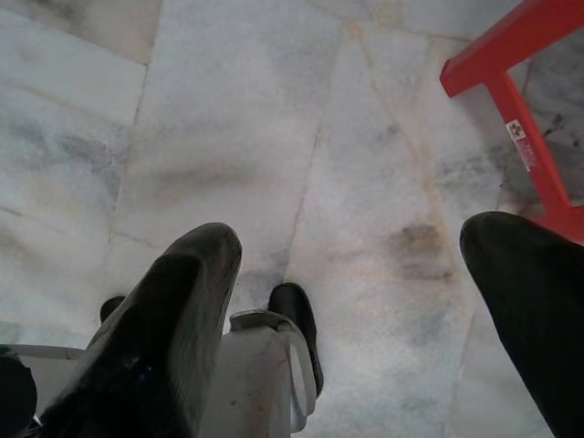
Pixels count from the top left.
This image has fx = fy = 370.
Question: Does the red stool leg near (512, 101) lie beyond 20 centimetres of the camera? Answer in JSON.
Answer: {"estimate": true}

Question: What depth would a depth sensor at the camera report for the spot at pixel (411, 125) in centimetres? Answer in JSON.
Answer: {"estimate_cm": 62}

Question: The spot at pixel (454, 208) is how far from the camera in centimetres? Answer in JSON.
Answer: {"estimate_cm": 62}

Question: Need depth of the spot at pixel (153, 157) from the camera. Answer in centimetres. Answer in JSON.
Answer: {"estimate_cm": 65}

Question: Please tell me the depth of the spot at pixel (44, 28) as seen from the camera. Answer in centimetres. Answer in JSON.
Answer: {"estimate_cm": 67}

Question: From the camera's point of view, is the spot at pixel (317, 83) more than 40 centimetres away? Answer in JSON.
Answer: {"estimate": true}

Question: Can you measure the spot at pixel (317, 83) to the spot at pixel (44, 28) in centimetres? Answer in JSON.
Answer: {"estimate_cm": 51}

